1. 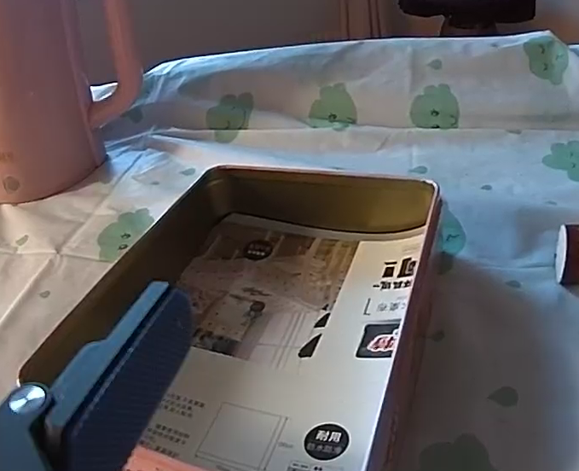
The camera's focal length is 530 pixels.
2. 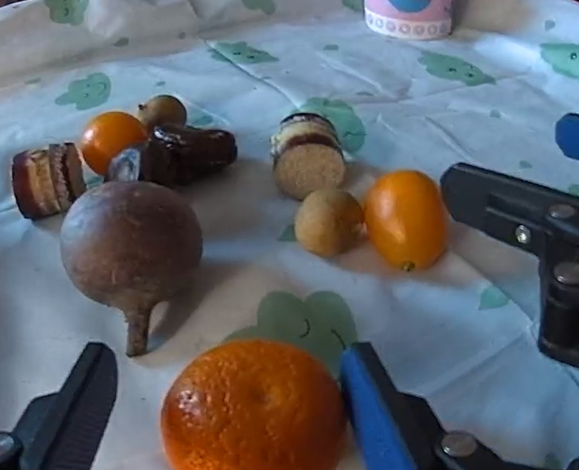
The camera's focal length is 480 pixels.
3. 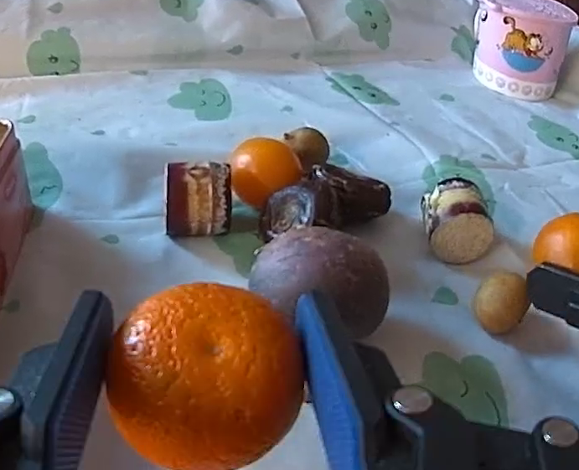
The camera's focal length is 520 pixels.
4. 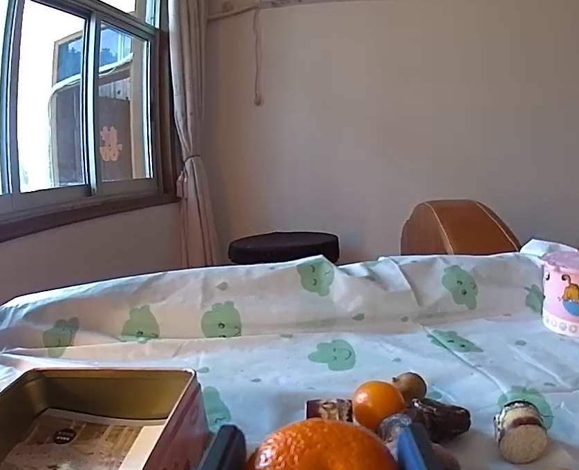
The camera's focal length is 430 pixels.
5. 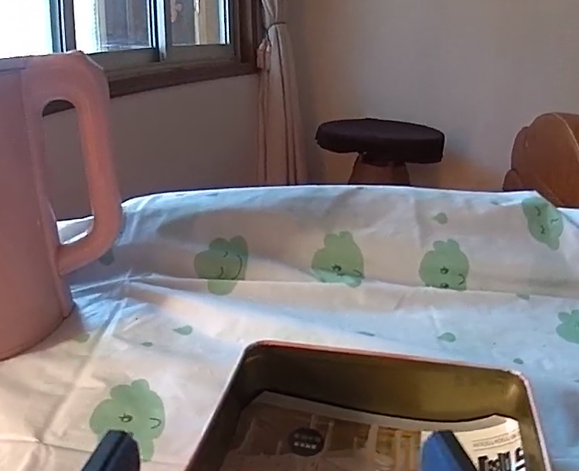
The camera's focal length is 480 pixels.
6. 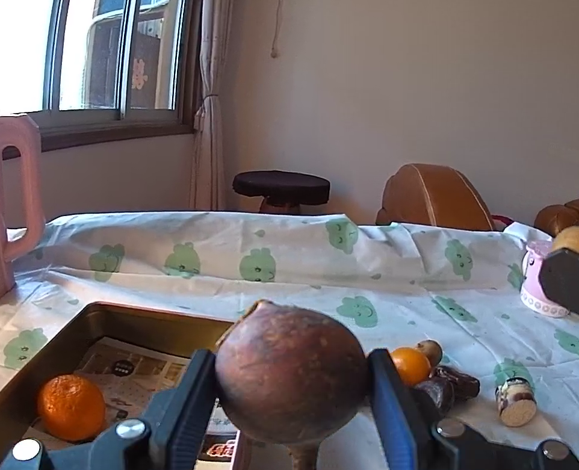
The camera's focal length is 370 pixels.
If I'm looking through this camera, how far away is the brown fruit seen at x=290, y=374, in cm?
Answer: From the look of it, the brown fruit seen at x=290, y=374 is 9.3 centimeters from the camera.
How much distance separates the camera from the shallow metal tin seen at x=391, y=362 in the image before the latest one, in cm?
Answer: The depth of the shallow metal tin seen at x=391, y=362 in the image before the latest one is 23.1 centimeters.
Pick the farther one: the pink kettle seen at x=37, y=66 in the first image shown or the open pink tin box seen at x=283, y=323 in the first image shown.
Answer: Between the open pink tin box seen at x=283, y=323 in the first image shown and the pink kettle seen at x=37, y=66 in the first image shown, the one that lies farther from the camera is the pink kettle.
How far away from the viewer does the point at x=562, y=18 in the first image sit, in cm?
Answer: The point at x=562, y=18 in the first image appears at a camera distance of 208.8 centimeters.
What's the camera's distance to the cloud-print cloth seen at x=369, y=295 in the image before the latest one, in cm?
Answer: The estimated depth of the cloud-print cloth seen at x=369, y=295 in the image before the latest one from the camera is 36.2 centimeters.
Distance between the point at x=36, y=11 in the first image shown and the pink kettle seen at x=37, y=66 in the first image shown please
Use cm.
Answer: Straight-line distance, the point at x=36, y=11 in the first image shown to the pink kettle seen at x=37, y=66 in the first image shown: 4.6 centimeters.
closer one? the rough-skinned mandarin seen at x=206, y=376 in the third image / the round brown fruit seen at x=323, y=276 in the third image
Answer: Comparing the rough-skinned mandarin seen at x=206, y=376 in the third image and the round brown fruit seen at x=323, y=276 in the third image, the smaller distance from the camera belongs to the rough-skinned mandarin.
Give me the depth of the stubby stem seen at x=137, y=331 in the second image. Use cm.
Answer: Seen from the camera, the stubby stem seen at x=137, y=331 in the second image lies at a depth of 14.8 centimeters.
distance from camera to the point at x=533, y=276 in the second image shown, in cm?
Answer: Seen from the camera, the point at x=533, y=276 in the second image shown lies at a depth of 17.2 centimeters.
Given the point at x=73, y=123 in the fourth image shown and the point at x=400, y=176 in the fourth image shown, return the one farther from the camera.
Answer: Of the point at x=73, y=123 in the fourth image shown and the point at x=400, y=176 in the fourth image shown, the more distant from the viewpoint is the point at x=400, y=176 in the fourth image shown.
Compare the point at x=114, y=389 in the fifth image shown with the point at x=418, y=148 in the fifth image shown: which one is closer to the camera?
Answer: Of the point at x=114, y=389 in the fifth image shown and the point at x=418, y=148 in the fifth image shown, the shallower in depth is the point at x=114, y=389 in the fifth image shown.
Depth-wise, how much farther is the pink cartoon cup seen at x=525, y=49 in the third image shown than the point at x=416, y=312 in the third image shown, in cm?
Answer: The range offset of the pink cartoon cup seen at x=525, y=49 in the third image shown beyond the point at x=416, y=312 in the third image shown is 18.5 centimeters.
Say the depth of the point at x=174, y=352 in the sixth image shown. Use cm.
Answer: The depth of the point at x=174, y=352 in the sixth image shown is 28.3 centimeters.
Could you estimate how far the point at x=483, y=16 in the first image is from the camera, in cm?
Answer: The camera sees the point at x=483, y=16 in the first image at a depth of 184.3 centimeters.
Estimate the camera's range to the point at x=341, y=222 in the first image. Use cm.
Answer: Measured from the camera, the point at x=341, y=222 in the first image is 32.8 centimeters away.
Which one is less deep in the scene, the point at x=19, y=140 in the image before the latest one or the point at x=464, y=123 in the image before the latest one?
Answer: Of the two, the point at x=19, y=140 in the image before the latest one and the point at x=464, y=123 in the image before the latest one, the one nearest the camera is the point at x=19, y=140 in the image before the latest one.
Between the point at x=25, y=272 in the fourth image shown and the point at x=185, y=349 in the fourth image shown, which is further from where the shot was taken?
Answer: Between the point at x=185, y=349 in the fourth image shown and the point at x=25, y=272 in the fourth image shown, the object deeper in the scene is the point at x=25, y=272 in the fourth image shown.
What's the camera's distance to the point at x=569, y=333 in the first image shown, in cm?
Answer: The camera's distance to the point at x=569, y=333 in the first image shown comes out to 23.0 centimeters.
